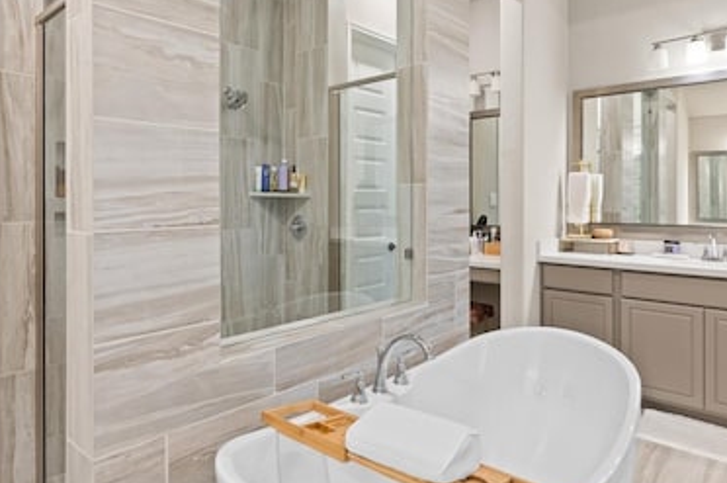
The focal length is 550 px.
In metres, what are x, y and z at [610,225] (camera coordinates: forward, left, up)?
(3.58, -1.61, 0.11)

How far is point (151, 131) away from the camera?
1322 mm

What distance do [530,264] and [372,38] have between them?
173 cm

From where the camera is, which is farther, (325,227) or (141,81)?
(325,227)

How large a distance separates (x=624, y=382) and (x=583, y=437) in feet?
1.06

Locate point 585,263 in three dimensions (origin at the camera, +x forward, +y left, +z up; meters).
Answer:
(3.21, -1.29, -0.12)

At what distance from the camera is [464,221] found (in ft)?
8.34

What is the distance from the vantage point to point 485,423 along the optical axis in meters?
2.20

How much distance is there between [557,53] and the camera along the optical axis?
3.54 m

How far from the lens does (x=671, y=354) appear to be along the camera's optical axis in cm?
301

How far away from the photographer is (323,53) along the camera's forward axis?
214 cm

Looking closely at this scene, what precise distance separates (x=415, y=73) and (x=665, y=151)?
77.9 inches

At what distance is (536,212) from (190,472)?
2530mm

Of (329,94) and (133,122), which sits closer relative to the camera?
(133,122)

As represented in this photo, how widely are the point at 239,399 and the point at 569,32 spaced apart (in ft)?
10.9

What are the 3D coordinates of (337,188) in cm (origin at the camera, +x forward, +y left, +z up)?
(221, 11, 22)

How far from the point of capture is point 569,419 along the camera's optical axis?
84.9 inches

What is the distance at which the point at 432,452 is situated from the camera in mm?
1254

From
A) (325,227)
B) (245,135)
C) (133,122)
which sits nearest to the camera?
(133,122)

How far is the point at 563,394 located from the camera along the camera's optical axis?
2199 mm

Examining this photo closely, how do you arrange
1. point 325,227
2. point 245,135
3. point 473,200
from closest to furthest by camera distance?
point 245,135 → point 325,227 → point 473,200

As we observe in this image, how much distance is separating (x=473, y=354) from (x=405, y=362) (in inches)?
12.3

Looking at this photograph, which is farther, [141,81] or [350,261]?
[350,261]
